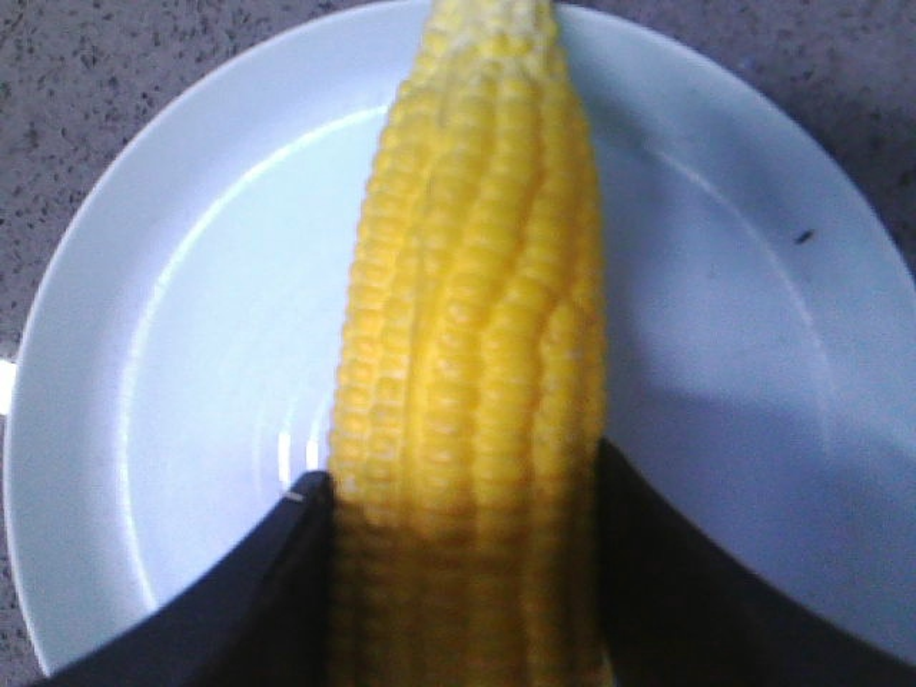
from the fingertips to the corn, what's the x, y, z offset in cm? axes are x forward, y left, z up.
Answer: (-1.4, 0.1, 2.1)
